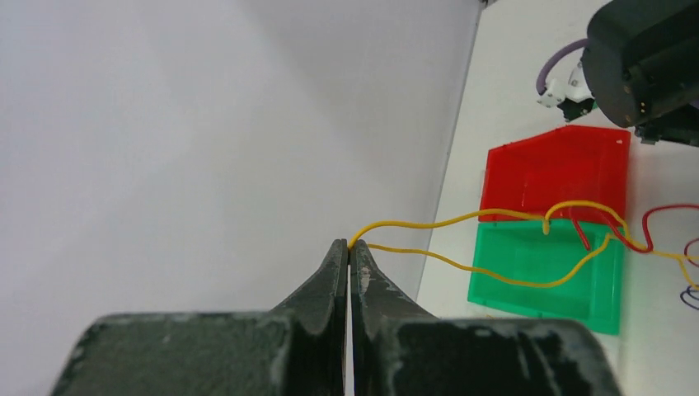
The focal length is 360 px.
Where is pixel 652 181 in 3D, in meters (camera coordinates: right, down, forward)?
(0.349, -0.021, 0.414)

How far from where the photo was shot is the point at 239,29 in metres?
0.65

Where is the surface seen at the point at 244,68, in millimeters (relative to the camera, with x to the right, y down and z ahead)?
(-206, -243, 658)

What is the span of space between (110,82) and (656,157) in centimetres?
78.8

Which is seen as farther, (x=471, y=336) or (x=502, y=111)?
(x=502, y=111)

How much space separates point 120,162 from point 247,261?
0.27 metres

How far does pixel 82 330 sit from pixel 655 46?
0.77m

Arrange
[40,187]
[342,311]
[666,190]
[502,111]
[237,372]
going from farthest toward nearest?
1. [502,111]
2. [40,187]
3. [666,190]
4. [342,311]
5. [237,372]

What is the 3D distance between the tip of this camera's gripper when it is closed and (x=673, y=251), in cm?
41.5

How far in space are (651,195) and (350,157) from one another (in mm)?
490

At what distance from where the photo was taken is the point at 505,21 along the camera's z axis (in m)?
0.74

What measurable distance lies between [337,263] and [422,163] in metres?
0.72

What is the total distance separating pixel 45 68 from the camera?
54.6cm

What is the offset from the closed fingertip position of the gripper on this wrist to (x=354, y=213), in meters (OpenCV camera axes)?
(0.001, 0.011, 0.593)

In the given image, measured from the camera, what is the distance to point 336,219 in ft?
2.39

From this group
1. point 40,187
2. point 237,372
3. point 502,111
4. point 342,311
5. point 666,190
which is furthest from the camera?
point 502,111

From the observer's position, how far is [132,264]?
59.4 centimetres

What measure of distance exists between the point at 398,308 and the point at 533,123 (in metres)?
0.62

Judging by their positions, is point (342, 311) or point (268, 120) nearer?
point (342, 311)

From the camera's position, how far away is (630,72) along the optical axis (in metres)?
0.19

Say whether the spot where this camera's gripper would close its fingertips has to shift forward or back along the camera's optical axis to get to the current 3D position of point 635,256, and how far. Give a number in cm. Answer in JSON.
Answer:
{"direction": "forward", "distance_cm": 26.1}

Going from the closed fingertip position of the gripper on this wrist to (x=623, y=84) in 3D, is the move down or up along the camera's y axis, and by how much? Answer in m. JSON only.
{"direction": "up", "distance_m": 0.081}

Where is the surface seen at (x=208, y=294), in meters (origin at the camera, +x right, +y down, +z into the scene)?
(-0.264, 0.173, 0.639)

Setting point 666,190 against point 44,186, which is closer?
point 666,190

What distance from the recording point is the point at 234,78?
2.141 feet

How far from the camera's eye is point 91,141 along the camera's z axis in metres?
0.57

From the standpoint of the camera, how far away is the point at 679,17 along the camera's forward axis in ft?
0.56
